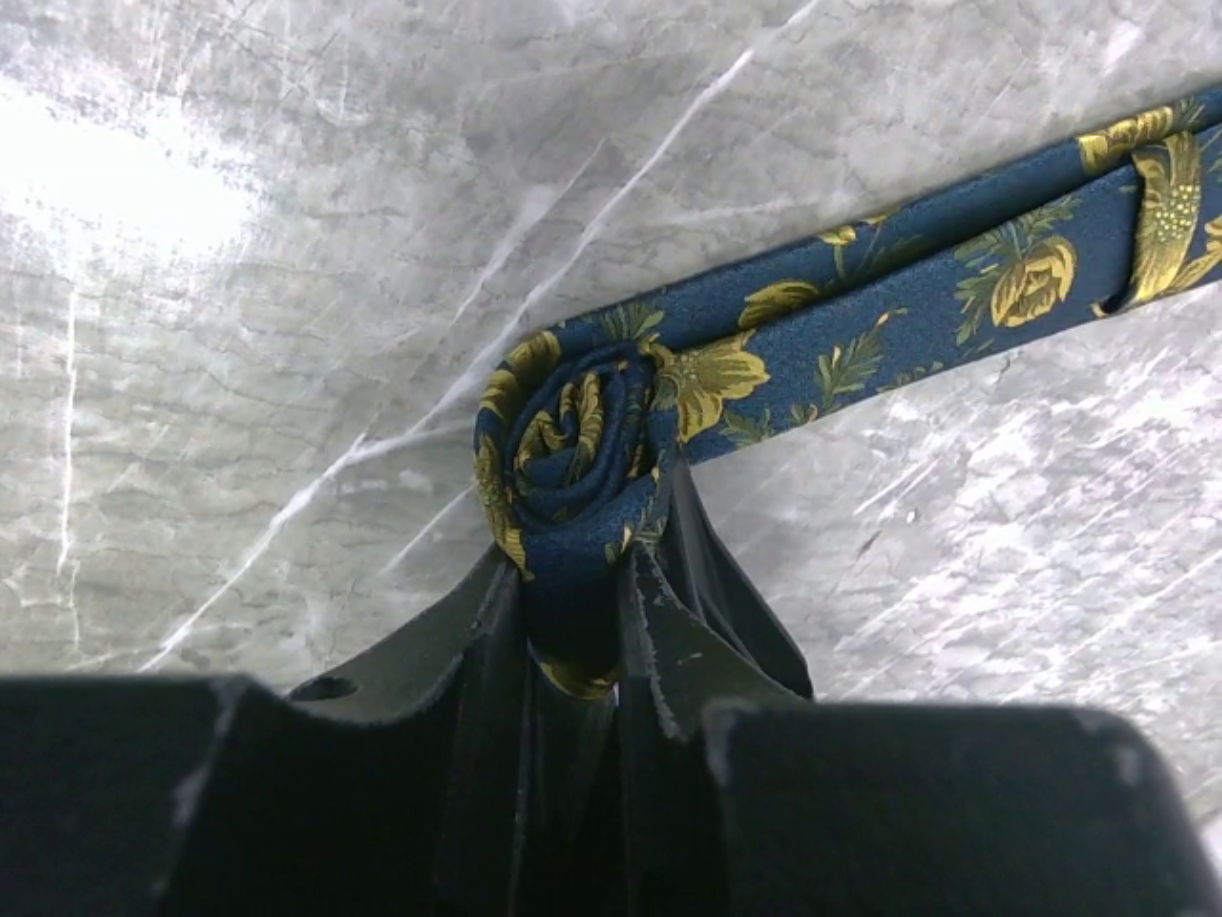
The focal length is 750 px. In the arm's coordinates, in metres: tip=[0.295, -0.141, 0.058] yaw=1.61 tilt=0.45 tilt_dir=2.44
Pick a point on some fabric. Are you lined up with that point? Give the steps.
Fabric: at (1100, 224)
Going straight down, the gripper lands at: (578, 552)
Offset right in the picture ≈ 0.139 m
Offset up in the picture ≈ 0.050 m
Picture right, in the arm's axes = (cos(yaw), sin(yaw)) = (cos(1.61), sin(1.61)) = (-0.039, 0.999)
Picture up, in the arm's axes = (-sin(yaw), cos(yaw)) = (-0.999, -0.039)
Move = offset right * picture right + offset up * picture up = 0.139 * (-0.039, 0.999) + 0.050 * (-0.999, -0.039) = (-0.055, 0.137) m
Target = tip + move = (0.295, -0.141) + (-0.055, 0.137) = (0.240, -0.004) m
Distance to move = sqrt((-0.055)^2 + 0.137^2) = 0.148 m
Lined up (within 0.02 m)? 0.148 >= 0.02, so no
